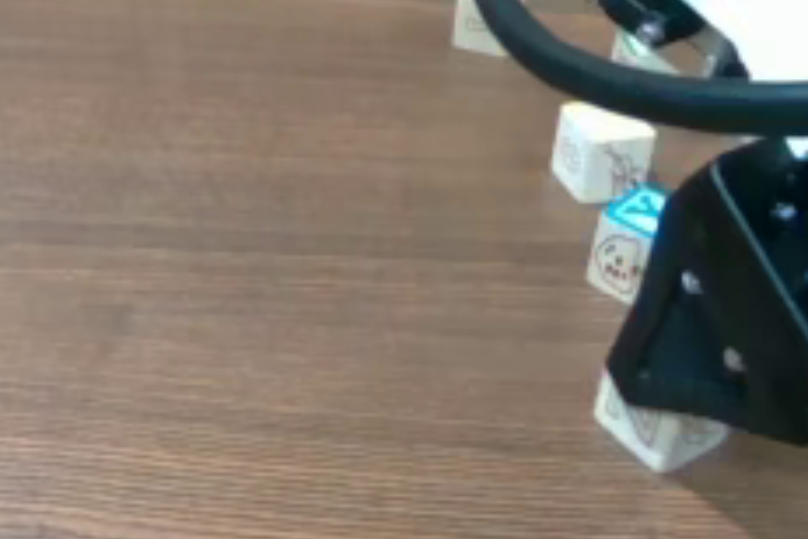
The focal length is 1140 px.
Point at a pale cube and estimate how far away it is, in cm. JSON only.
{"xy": [603, 145], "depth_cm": 44.6}
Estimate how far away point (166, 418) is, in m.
0.335
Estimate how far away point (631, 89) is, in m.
0.163
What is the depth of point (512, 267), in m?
0.416
